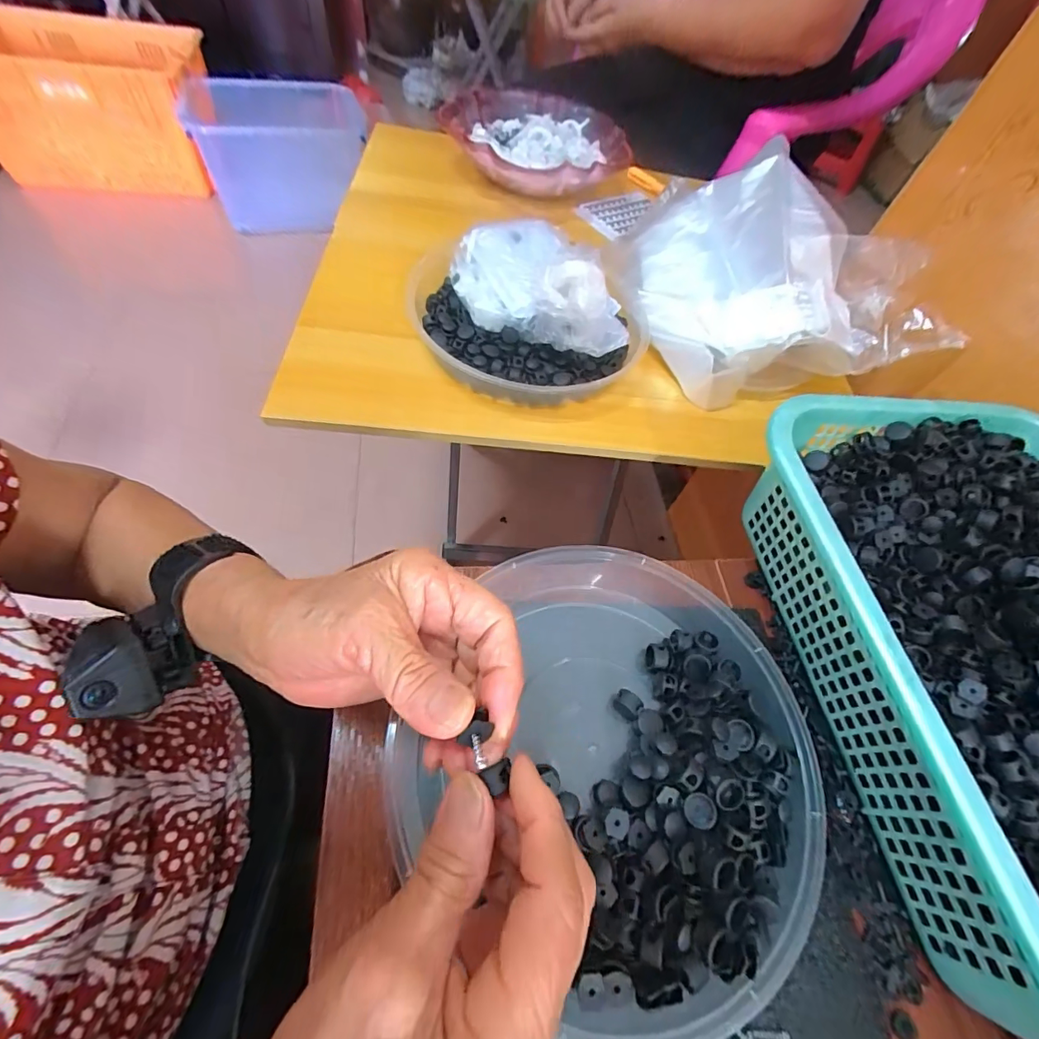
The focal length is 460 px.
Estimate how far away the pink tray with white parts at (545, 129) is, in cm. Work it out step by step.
Edge pixels: (438, 114), (633, 161)
Physical size ~ 29.1 cm
Size in the image = sqrt((633 - 438)**2 + (161 - 114)**2) = 201 px
Distance = focal length * physical size / size in the image = 460 * 29.1 / 201 = 66.6 cm
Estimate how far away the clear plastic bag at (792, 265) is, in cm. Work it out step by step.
Edge pixels: (670, 371), (921, 249)
Physical size ~ 29.9 cm
Size in the image = sqrt((921 - 670)**2 + (371 - 249)**2) = 279 px
Distance = focal length * physical size / size in the image = 460 * 29.9 / 279 = 49.3 cm
